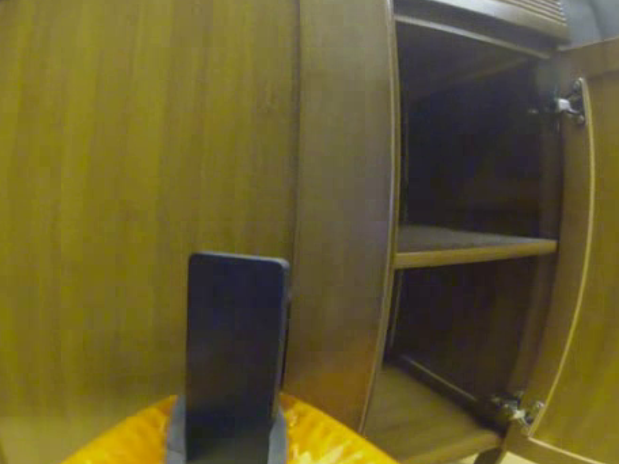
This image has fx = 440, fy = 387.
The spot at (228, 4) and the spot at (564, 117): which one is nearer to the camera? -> the spot at (228, 4)
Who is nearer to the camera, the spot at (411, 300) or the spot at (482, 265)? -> I'd say the spot at (482, 265).
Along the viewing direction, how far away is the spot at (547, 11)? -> The camera is 374 mm from the spot at (547, 11).
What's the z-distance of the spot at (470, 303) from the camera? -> The depth is 587 mm.
